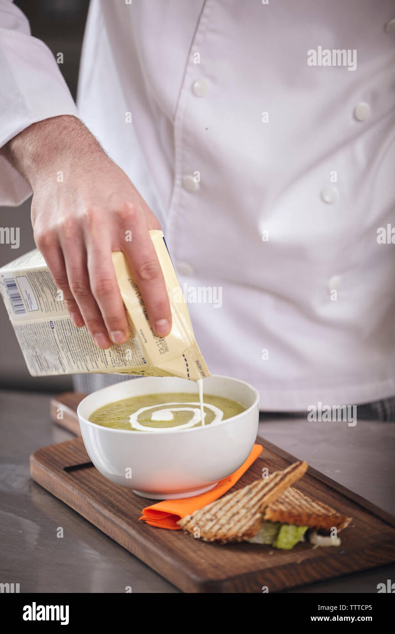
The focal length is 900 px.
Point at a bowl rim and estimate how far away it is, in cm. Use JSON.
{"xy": [170, 428], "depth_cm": 78.4}
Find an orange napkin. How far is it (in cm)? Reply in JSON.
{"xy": [194, 502], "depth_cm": 77.7}
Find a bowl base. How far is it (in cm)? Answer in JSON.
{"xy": [175, 494], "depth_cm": 78.6}
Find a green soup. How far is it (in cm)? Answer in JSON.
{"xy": [164, 411], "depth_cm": 82.9}
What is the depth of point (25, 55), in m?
0.876
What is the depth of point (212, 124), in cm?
98.1
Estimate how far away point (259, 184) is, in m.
1.005
